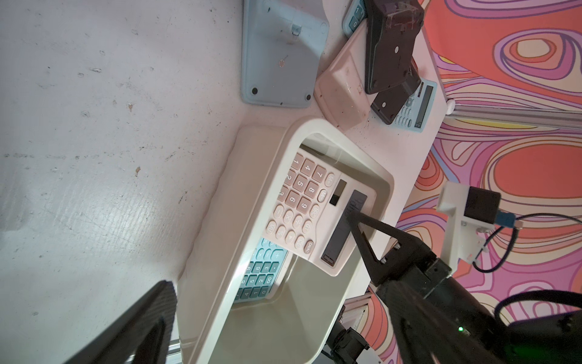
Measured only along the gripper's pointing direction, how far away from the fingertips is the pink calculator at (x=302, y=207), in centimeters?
15.3 cm.
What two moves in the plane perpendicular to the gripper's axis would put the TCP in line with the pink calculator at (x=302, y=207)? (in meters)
Right 0.012 m, down 0.059 m.
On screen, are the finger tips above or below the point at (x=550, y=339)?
Above.
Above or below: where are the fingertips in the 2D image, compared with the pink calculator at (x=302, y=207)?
Below.
